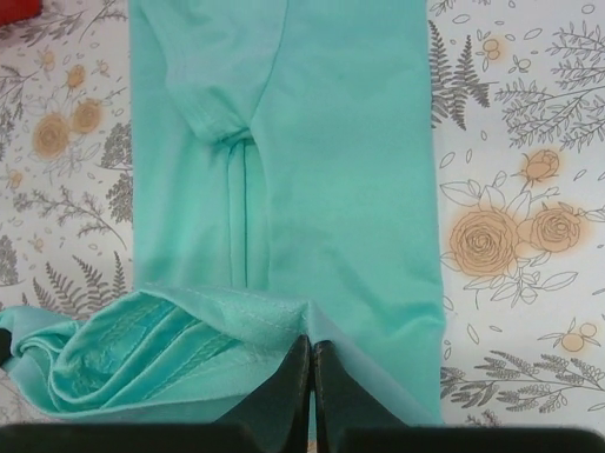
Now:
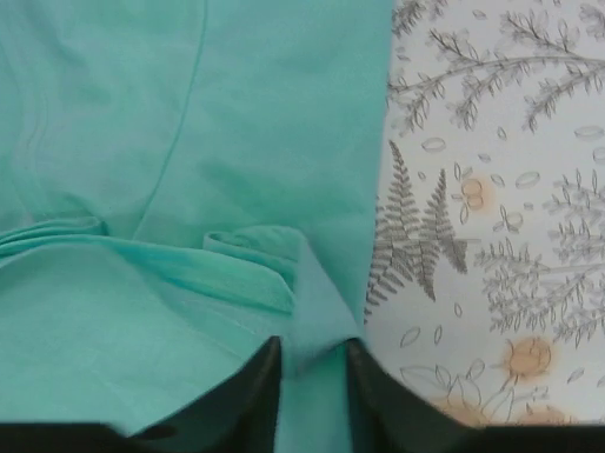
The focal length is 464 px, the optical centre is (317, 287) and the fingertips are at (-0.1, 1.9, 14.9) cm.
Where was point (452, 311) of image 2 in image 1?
[479, 137]
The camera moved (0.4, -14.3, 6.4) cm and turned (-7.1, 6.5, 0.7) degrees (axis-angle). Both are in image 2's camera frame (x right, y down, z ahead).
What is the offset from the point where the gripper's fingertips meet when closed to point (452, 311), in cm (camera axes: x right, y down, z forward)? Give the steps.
In image 1: (479, 137)
Lens distortion: small
Without the rotation = (479, 137) rotated by (7.1, -6.5, -0.7) degrees = (426, 75)
Shift in y = 75 − 311 = -236 px
Pixels from centre = 75 − 287 = -212 px
Depth = (focal length × move down − pixels from centre × move ahead) ÷ shift = (464 × (-14.3) − (-212) × 6.4) ÷ (-236) = (-6635.2 − (-1356.8)) ÷ (-236) = -5278.4 ÷ (-236) = 22.4 cm
Right of the camera = (x − centre x) × depth ÷ focal length = (452 − 317) × 22.4 ÷ 464 = 6.5 cm
Down from the camera = (y − centre y) × depth ÷ focal length = (311 − 287) × 22.4 ÷ 464 = 1.2 cm
Offset = (right, down, depth) − fingertips = (6.5, 1.2, 22.4) − (-0.1, 1.9, 14.9) = (6.6, -0.7, 7.5) cm
Is that point where the fingertips would close? no
